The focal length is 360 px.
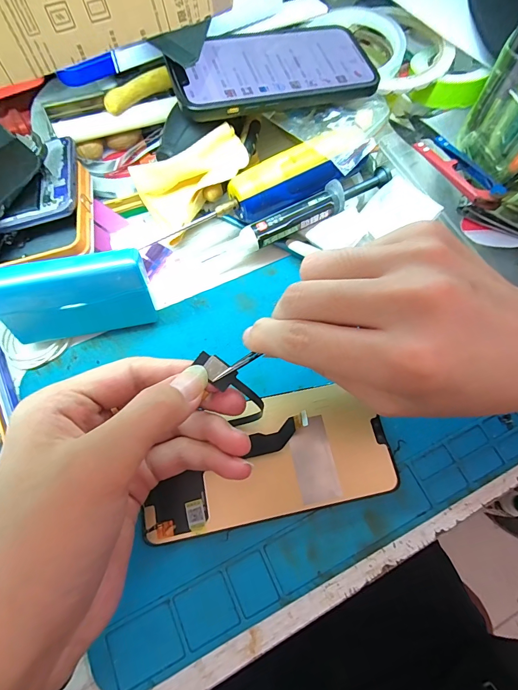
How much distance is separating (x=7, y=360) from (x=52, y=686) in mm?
183

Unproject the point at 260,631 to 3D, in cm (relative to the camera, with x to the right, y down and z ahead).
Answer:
(0.1, 15.5, 19.2)

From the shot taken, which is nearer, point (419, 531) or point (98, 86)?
point (419, 531)

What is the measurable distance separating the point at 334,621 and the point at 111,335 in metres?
0.40

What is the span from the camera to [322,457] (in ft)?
0.72

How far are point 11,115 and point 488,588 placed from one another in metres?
1.28

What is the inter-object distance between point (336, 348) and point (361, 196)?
19.5cm

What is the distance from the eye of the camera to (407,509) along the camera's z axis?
21.3cm

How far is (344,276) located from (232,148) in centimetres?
15.7

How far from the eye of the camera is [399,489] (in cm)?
21.6

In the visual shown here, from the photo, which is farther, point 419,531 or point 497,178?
point 497,178

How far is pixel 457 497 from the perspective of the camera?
0.710 ft

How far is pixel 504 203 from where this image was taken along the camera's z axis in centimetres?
24.7

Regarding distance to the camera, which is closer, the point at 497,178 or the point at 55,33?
the point at 55,33

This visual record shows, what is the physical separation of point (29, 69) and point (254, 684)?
505 mm

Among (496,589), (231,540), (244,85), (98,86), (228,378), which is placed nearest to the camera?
(228,378)

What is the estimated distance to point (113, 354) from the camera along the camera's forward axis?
9.56 inches

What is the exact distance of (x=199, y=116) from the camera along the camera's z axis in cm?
23.8

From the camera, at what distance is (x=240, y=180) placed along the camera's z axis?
0.812 ft

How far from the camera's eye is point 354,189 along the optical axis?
0.884 feet

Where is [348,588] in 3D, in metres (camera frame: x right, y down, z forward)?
(0.050, 0.137, 0.199)

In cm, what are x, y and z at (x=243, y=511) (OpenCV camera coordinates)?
(-0.9, 9.9, 21.0)

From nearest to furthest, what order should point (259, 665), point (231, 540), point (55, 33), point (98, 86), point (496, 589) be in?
point (55, 33) → point (231, 540) → point (98, 86) → point (259, 665) → point (496, 589)
